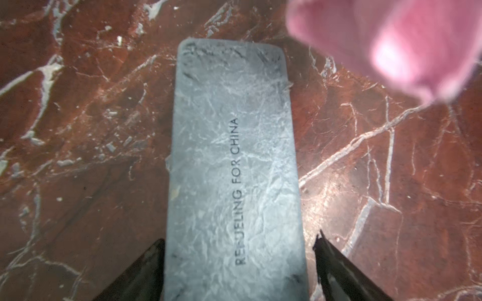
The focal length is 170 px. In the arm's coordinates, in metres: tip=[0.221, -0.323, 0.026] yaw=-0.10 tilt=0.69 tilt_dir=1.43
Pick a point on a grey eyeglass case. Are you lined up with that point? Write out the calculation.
Grey eyeglass case: at (234, 156)
Going straight down, the gripper lands at: (240, 244)
Offset right in the image ≈ -0.004 m
Offset up in the image ≈ 0.044 m
Image right, in the arm's axes = (cos(yaw), sin(yaw)) = (cos(-0.10), sin(-0.10)) = (0.995, -0.100)
Image up, in the arm's axes = (-sin(yaw), cos(yaw)) = (0.100, 0.995)
Move = offset right · image right + offset up · image up = -0.004 · (0.995, -0.100) + 0.044 · (0.100, 0.995) = (0.000, 0.044) m
Goal = tip + move = (0.221, -0.323) + (0.000, 0.044) = (0.221, -0.279) m
Length of the move = √(0.000² + 0.044²) = 0.044 m
Lined up (within 0.02 m)? 0.044 ≥ 0.02, so no
